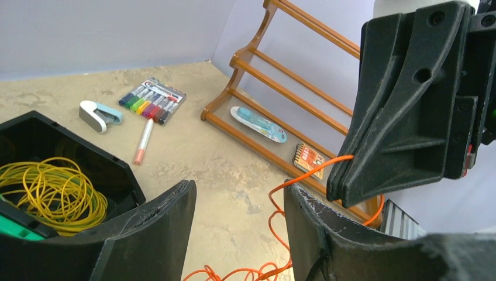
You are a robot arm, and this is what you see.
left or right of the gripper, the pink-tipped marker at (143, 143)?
Left!
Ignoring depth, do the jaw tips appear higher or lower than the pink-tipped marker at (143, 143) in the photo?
In the photo, the jaw tips appear lower than the pink-tipped marker at (143, 143).
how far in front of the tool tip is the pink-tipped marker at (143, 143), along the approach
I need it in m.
About 0.230m along the axis.
